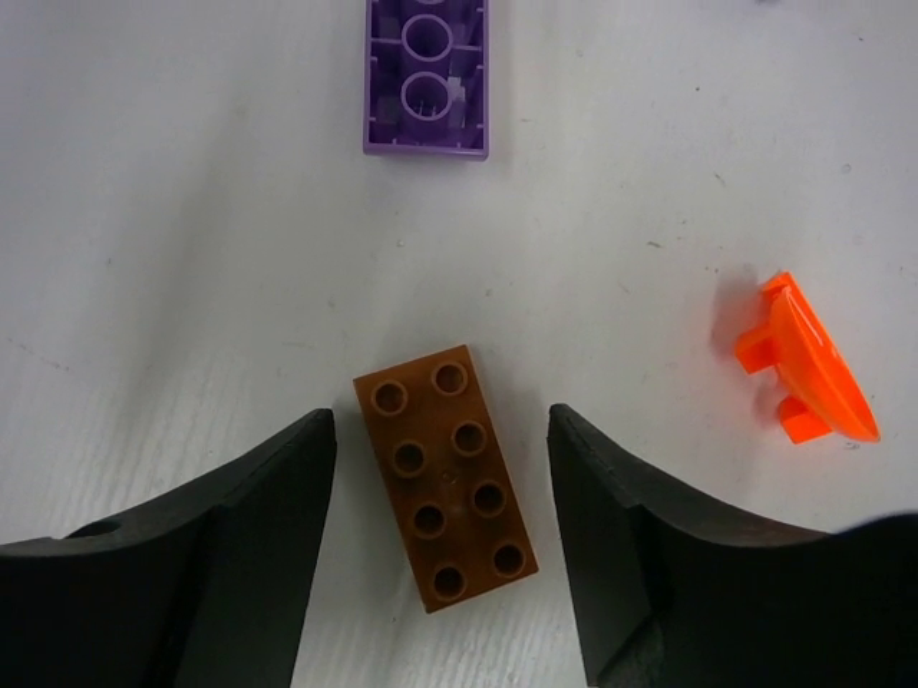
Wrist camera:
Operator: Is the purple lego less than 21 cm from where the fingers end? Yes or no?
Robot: yes
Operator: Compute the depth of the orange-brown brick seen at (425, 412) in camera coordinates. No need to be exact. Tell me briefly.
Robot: Around 15 cm.
